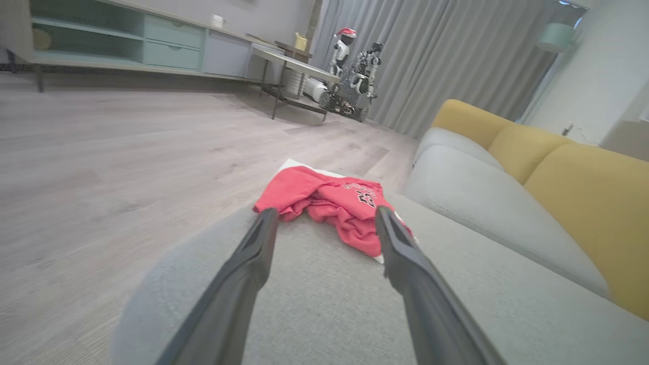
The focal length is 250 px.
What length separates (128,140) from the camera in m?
1.070

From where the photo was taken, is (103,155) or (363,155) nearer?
(103,155)

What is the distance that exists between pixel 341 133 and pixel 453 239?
214.9 cm

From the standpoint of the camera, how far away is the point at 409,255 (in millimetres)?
77

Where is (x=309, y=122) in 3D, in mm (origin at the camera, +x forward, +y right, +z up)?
(2375, -146, 676)

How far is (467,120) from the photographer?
2640 mm

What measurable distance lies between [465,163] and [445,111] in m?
1.861

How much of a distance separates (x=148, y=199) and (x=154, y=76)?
1772 mm

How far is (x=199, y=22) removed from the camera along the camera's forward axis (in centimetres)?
170.1

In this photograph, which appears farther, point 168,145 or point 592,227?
point 168,145

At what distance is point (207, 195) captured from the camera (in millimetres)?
931

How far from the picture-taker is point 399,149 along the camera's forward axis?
2.675m

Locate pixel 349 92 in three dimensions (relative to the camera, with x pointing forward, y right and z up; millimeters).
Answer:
(3345, 334, 1365)

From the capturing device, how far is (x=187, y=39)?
1705mm

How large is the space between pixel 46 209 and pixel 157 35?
1.417 metres

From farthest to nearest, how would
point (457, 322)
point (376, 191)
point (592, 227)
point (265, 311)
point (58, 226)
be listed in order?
1. point (592, 227)
2. point (58, 226)
3. point (376, 191)
4. point (265, 311)
5. point (457, 322)

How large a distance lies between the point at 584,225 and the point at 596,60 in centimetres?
208.4

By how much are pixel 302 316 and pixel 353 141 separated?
222.1 cm

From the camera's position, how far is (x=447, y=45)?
3.195 meters

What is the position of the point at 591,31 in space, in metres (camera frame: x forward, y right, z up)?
(2.210, 2.582, 1.570)

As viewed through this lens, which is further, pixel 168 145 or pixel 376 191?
pixel 168 145

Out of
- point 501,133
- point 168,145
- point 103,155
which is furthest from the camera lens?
point 501,133

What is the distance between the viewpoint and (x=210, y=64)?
1.952 metres
